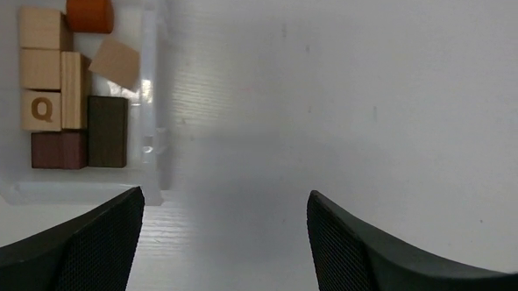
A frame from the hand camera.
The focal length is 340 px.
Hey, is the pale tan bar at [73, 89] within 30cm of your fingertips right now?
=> Yes.
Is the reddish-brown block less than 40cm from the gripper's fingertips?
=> Yes.
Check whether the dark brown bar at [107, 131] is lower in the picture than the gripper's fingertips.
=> No.
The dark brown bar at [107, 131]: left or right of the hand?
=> Left.
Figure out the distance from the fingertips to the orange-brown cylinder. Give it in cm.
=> Approx. 20.1cm.
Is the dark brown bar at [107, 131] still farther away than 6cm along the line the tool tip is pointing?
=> Yes.
